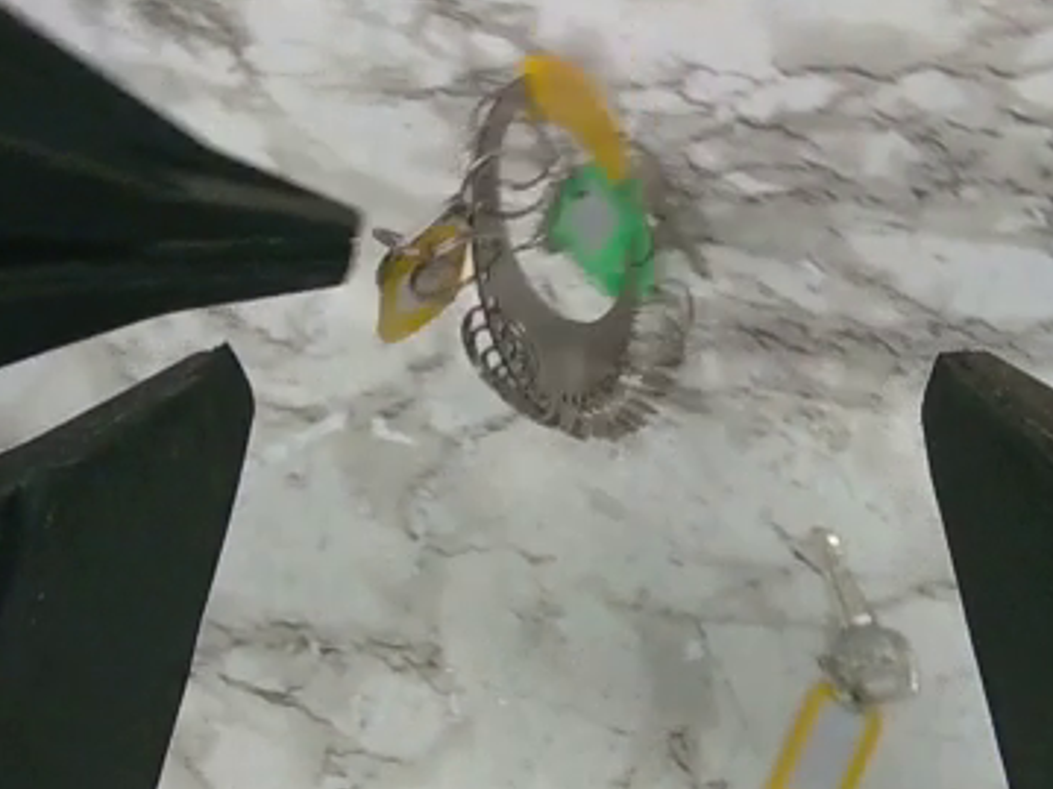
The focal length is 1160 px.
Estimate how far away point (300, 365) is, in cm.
42.3
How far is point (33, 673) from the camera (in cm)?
9.5
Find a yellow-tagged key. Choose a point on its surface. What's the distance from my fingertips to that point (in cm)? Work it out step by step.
Where the fingertips would meet: at (583, 373), depth ≈ 14.9 cm
Yellow-tagged key: at (828, 746), depth ≈ 33.8 cm
Ahead = object depth - fingertip depth = 33.8 - 14.9 = 18.9 cm
Right of the fingertips ≈ 6.4 cm
Down from the fingertips ≈ 13.3 cm
Total distance = √(ahead² + right² + down²) = √(18.9² + 6.4² + 13.3²) = 24.0 cm
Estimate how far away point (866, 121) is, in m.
0.383
